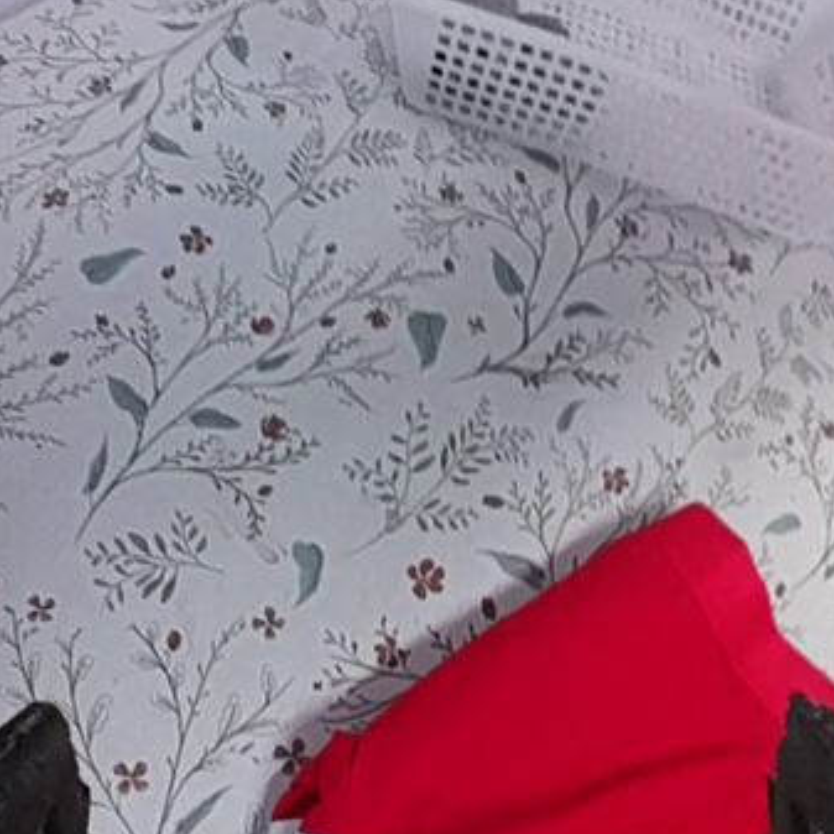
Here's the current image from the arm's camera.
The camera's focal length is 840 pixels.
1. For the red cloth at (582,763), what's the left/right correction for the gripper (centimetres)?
right 6.3
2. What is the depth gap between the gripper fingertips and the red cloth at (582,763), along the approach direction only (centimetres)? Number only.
13.8
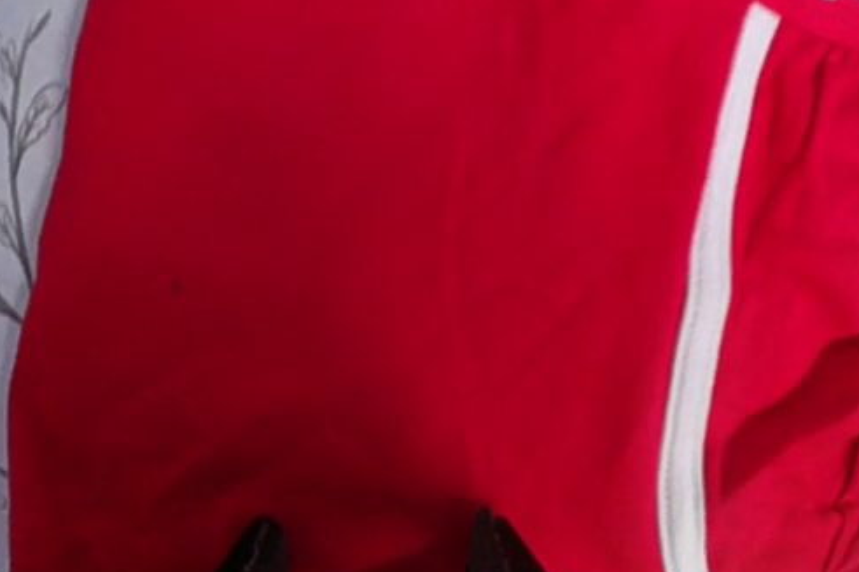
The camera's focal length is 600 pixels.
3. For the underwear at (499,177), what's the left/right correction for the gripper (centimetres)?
right 1.8
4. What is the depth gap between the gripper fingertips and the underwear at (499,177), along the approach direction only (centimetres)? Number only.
2.1
